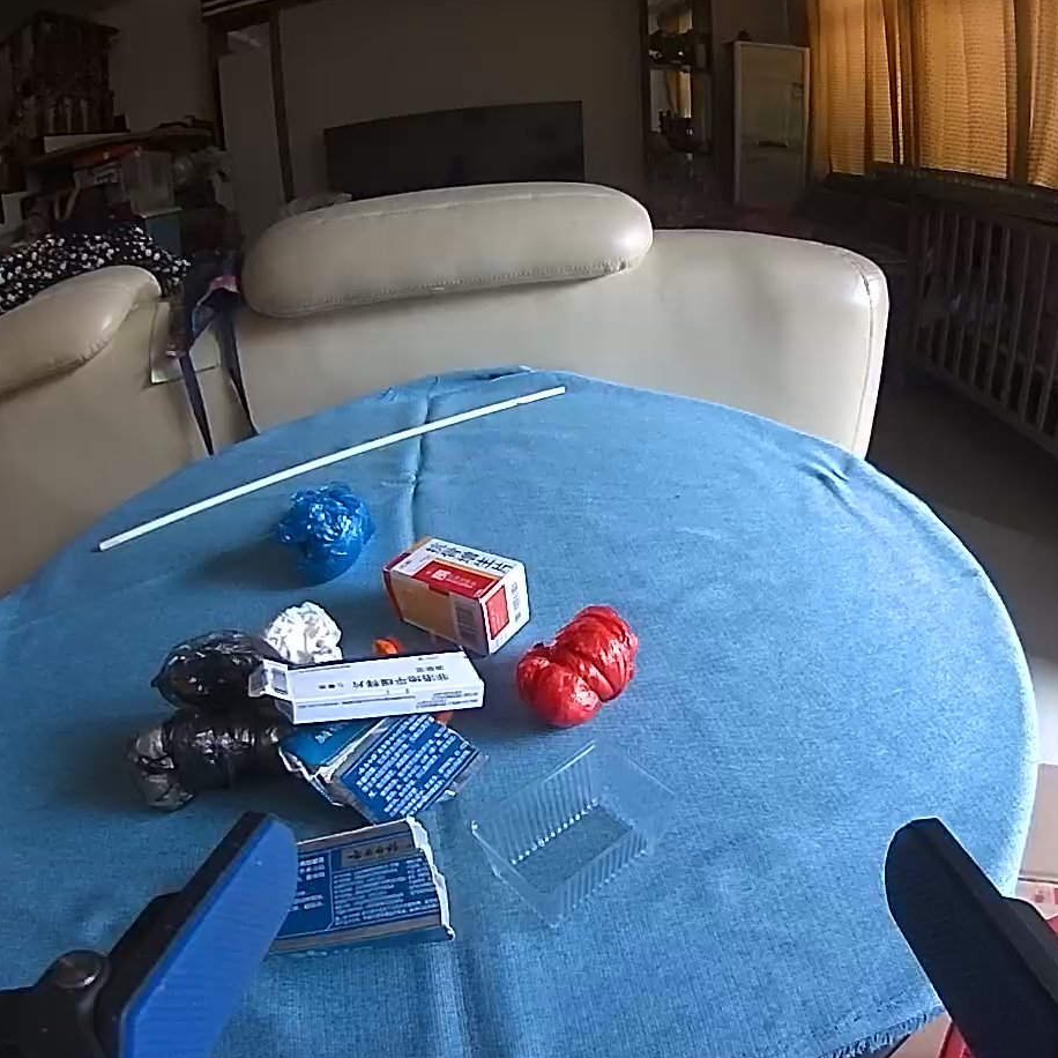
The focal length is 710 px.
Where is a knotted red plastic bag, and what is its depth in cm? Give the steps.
Pixel: (564, 678)
Opposite edges: (532, 707), (628, 626)
Span in pixels = √((628 - 532)² + (707 - 626)²) = 126 px
Actual span ≈ 7.2 cm
Depth = focal length × actual span / span in pixels = 710 × 7.2 / 126 = 40.6 cm
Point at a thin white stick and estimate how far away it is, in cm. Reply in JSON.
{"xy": [481, 411], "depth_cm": 78.7}
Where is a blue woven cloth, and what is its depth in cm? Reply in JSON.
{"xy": [834, 683], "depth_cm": 41.4}
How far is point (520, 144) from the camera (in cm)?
375.7
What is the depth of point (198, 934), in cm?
7.4
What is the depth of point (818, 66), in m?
3.250
